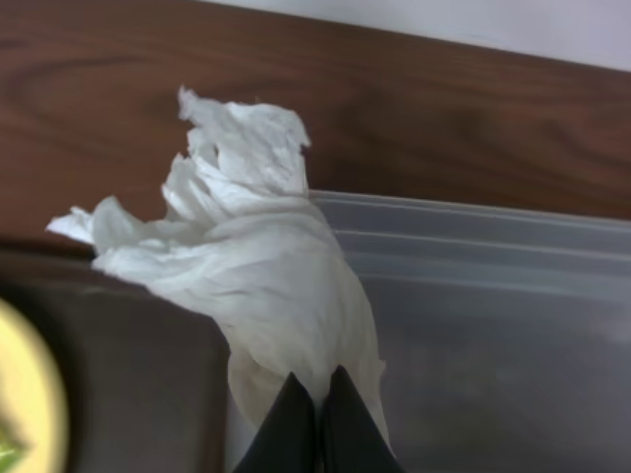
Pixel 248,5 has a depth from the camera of 37.1 centimetres.
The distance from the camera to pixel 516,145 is 36.3 centimetres.
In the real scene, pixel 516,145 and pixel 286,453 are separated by 35.6 centimetres, point to point.
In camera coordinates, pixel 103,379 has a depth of 26.5 centimetres.
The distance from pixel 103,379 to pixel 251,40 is 26.6 centimetres.
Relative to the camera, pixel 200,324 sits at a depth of 28.3 centimetres.
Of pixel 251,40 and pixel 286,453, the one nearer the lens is pixel 286,453.
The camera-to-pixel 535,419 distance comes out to 29.1 centimetres.
